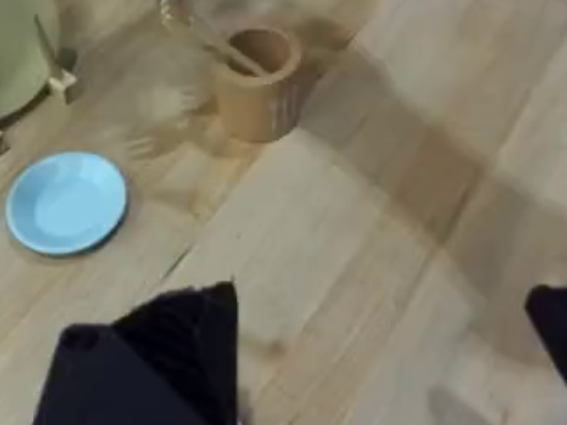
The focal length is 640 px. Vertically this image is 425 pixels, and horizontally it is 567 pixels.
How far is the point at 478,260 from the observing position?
40.8cm

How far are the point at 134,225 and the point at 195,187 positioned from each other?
50 millimetres

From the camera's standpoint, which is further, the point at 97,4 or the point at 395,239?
the point at 97,4

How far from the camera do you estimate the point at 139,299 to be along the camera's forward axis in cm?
38.9

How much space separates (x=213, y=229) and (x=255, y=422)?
0.424 ft

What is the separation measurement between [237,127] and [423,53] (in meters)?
0.159

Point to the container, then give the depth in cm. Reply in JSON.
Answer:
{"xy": [257, 79], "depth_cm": 41.8}

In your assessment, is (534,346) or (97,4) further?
(97,4)

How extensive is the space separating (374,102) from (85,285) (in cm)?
24.3

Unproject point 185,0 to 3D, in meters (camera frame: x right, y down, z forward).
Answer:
(-0.081, -0.173, 0.533)

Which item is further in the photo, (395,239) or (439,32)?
(439,32)

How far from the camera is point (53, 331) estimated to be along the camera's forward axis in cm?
37.6

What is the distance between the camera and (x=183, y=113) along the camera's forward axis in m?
0.469

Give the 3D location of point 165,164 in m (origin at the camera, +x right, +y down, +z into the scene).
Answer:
(-0.082, -0.034, 0.444)

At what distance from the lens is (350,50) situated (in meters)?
0.504

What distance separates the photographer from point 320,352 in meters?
0.373

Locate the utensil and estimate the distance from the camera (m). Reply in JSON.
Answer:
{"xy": [200, 30], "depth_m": 0.436}

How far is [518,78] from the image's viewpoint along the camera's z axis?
0.491m

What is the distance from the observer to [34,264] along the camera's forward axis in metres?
0.401
